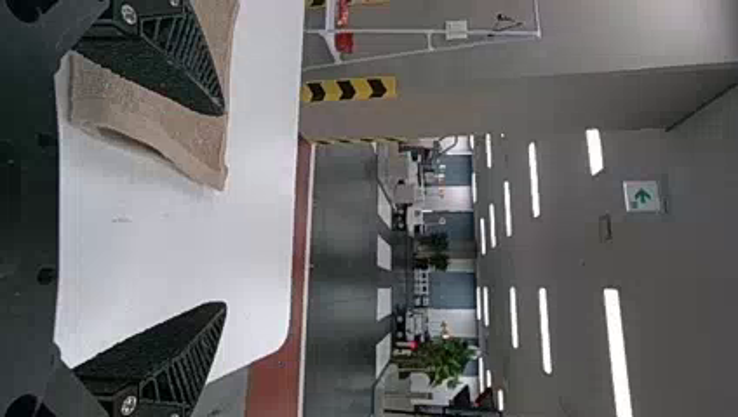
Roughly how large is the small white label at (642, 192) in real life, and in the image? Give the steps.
Real size ≈ 22.1 cm
Edges: (642, 181), (642, 211)
Size in the image = 211 − 181 = 30 px
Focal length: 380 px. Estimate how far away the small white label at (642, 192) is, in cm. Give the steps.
Depth = focal length × real size / size in the image = 380 × 22.1 / 30 = 279.9 cm
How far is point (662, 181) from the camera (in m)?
2.789
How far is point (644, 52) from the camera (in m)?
2.030
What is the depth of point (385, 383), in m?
6.940
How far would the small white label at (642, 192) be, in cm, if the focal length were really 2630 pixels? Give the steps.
Depth = focal length × real size / size in the image = 2630 × 22.1 / 30 = 1937.4 cm
